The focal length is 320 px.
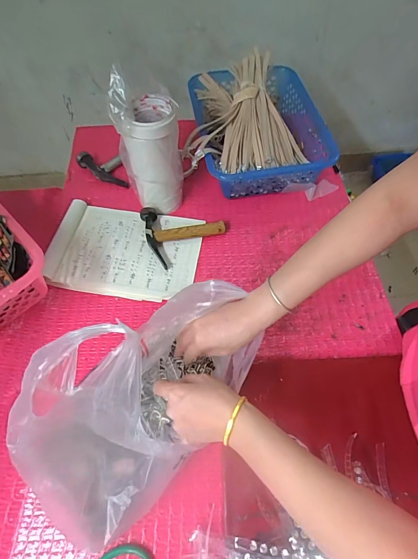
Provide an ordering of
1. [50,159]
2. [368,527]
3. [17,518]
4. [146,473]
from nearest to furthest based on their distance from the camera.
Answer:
[368,527] → [146,473] → [17,518] → [50,159]

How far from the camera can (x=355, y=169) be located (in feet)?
6.08

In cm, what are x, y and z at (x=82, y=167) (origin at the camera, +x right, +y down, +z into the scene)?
(-29.5, -26.1, 76.9)

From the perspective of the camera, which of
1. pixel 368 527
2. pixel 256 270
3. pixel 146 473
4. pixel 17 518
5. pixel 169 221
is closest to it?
pixel 368 527

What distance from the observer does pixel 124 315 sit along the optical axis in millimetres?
576

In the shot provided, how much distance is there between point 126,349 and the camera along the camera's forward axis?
0.32 m

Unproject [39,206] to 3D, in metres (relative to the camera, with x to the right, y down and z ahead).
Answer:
(-0.343, -0.149, 0.667)

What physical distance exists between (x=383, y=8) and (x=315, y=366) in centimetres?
133.7

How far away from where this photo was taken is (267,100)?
69.1cm

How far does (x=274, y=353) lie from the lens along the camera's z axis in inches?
20.46

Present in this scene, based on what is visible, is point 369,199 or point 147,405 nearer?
point 369,199

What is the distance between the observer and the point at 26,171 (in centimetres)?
171.1

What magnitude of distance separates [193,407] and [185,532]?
202mm

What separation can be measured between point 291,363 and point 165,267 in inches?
11.41

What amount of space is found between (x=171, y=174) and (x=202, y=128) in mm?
142

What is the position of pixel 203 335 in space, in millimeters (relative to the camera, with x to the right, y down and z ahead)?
(-6, 69, 395)

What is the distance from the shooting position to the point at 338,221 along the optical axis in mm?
371

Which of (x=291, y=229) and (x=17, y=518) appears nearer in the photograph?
(x=17, y=518)

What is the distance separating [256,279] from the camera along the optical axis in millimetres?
603

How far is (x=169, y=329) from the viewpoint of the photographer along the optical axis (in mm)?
415

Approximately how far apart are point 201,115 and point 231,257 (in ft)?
1.32

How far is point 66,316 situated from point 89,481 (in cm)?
28.6
